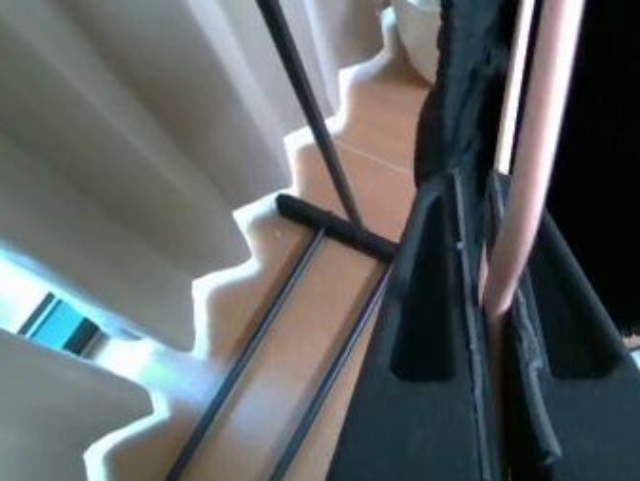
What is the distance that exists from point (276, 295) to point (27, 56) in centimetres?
63.0

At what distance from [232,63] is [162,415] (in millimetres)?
639

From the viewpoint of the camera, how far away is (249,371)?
1.189 m

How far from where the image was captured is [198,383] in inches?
47.33

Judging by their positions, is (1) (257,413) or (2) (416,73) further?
(2) (416,73)

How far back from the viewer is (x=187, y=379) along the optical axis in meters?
1.211

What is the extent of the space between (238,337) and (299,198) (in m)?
0.299

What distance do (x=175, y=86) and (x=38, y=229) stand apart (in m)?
0.285

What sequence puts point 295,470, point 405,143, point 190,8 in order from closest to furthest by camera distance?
1. point 190,8
2. point 295,470
3. point 405,143

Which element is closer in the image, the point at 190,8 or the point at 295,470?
the point at 190,8

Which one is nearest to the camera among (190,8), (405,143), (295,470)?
(190,8)

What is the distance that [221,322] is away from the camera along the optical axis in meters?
1.242

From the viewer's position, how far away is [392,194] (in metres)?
1.276

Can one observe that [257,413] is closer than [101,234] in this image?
No

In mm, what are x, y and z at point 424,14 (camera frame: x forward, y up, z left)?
(1169, 438, -203)

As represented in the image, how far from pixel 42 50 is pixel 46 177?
0.173 meters

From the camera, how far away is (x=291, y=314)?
3.988 ft

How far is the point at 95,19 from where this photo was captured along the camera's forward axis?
0.812 metres

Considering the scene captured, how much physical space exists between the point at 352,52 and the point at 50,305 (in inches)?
30.53

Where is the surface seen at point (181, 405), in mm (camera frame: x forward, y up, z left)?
(1193, -300, 244)

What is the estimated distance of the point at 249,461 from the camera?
3.676 ft

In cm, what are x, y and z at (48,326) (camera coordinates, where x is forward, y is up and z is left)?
(124.6, -15.7, 49.0)

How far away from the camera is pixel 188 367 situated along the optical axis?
1.219 m
